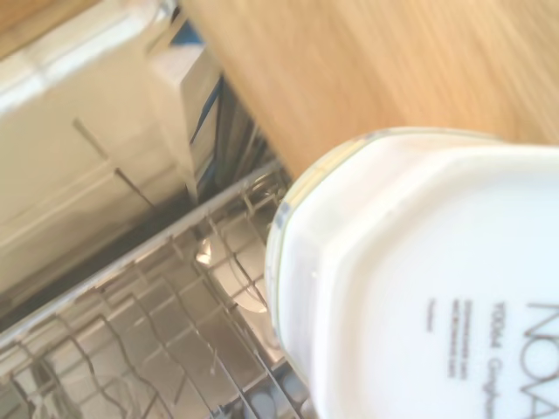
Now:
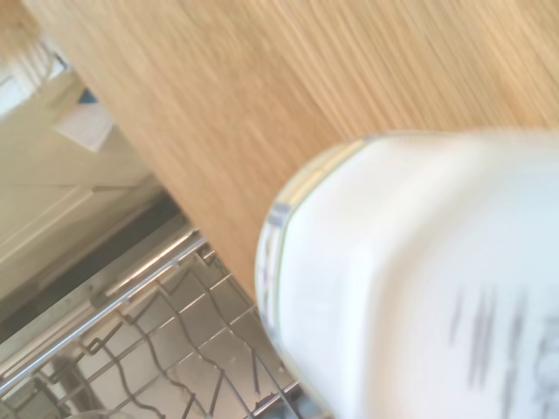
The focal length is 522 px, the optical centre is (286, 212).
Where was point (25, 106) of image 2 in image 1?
[133, 40]
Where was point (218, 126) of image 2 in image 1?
[292, 49]
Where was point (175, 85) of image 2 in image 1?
[264, 18]
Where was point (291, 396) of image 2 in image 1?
[278, 376]
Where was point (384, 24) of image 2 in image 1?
out of view
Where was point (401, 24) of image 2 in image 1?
out of view
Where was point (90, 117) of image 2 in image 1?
[176, 58]
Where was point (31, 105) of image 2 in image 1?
[137, 41]
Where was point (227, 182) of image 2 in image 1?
[296, 89]
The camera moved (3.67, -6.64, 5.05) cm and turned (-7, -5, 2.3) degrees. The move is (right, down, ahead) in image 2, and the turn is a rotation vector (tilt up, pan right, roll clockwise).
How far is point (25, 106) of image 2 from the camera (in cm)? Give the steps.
In image 1: (133, 40)
Lens distortion: small
With the camera's turn undone = (133, 40) rotated by (7, 5, -2.3) degrees = (167, -23)
Shift in x = 167 - 25 = 142 px
Pixels from centre = 167 - 286 = -119 px
Depth = (focal length * move right - pixels from centre * move ahead) / shift = (522 * 3.67 - (-119) * 5.05) / 142 = (1915.74 - (-600.95)) / 142 = 2516.69 / 142 = 17.7 cm
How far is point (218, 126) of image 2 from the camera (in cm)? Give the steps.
In image 1: (292, 49)
Lens distortion: small
With the camera's turn undone = (292, 49) rotated by (7, 5, -2.3) degrees = (331, -26)
Shift in y = -26 - 126 = -152 px
Pixels from centre = -26 - 212 = -238 px
Depth = (focal length * move down - pixels from centre * move ahead) / shift = (522 * (-6.64) - (-238) * 5.05) / (-152) = (-3466.08 - (-1201.9)) / (-152) = -2264.18 / (-152) = 14.9 cm
